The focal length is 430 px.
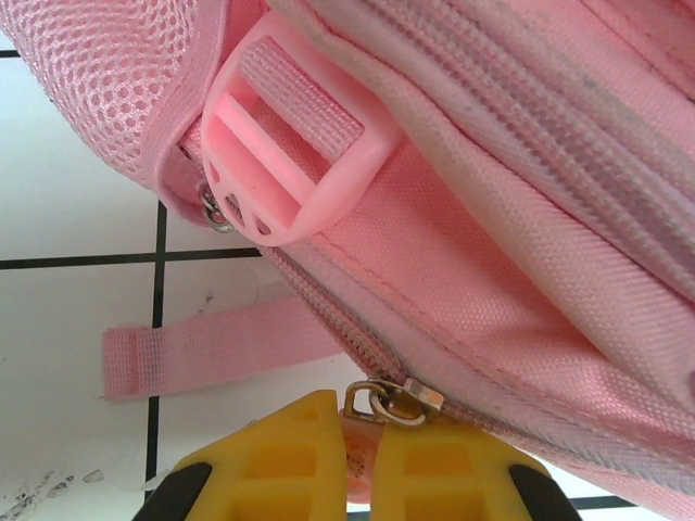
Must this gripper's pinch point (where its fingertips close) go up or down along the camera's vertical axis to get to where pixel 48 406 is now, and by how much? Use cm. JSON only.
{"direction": "down", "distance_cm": 2.0}

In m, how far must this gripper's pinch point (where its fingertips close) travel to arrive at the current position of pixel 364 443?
0.019

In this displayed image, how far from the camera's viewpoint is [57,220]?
0.176 meters

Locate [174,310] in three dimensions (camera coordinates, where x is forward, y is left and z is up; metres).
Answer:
(0.167, 0.067, -0.019)

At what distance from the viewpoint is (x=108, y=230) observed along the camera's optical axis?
0.175 m

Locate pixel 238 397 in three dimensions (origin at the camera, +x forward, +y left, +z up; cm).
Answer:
(15.9, 4.0, -5.0)

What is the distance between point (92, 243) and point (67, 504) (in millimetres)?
96

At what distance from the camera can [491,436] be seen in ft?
0.238

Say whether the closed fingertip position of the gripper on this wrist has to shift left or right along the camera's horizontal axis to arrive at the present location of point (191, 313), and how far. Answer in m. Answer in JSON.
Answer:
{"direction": "left", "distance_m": 0.061}

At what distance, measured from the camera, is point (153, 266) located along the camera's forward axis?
6.76 inches

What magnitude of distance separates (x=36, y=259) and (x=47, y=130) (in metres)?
0.058

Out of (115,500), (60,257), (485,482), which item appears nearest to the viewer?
(485,482)

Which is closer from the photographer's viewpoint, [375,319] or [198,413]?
[375,319]

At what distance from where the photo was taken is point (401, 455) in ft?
0.226

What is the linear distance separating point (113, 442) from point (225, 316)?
0.060m

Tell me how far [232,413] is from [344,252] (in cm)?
10.7

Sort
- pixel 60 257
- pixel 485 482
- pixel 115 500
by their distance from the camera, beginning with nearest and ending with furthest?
pixel 485 482, pixel 115 500, pixel 60 257

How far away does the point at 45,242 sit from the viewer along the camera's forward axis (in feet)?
0.571

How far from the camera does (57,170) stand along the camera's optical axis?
7.13 inches

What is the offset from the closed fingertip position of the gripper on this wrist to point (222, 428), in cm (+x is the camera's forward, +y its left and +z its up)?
(6.3, 4.7, -2.6)

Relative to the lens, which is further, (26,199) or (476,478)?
(26,199)

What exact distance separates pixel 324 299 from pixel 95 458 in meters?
0.131

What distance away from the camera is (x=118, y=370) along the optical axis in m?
0.162

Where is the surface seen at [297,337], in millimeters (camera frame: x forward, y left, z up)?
(165, 19, -28)

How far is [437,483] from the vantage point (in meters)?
0.060

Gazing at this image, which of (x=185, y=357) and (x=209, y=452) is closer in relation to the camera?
(x=209, y=452)
